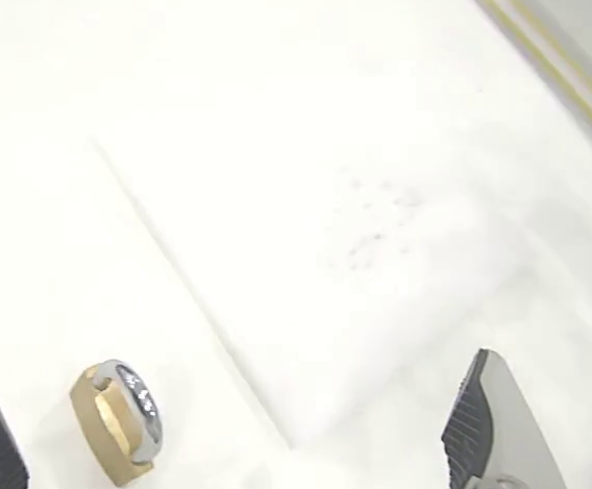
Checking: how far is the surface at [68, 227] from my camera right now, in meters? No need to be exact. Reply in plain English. From where the picture was taken, the surface at [68, 227] is about 0.23 meters away.
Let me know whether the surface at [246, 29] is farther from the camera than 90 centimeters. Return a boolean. False
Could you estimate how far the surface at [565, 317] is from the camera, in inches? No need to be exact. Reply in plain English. In camera coordinates, the surface at [565, 317] has a depth of 17 inches.
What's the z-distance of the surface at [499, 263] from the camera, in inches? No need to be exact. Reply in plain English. From where the picture was taken, the surface at [499, 263] is about 16 inches away.
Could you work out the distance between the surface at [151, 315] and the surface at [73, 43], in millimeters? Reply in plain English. The direct distance between the surface at [151, 315] and the surface at [73, 43] works out to 172 millimeters.
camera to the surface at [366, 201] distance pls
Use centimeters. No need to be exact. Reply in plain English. The surface at [366, 201] appears at a camera distance of 36 centimeters.
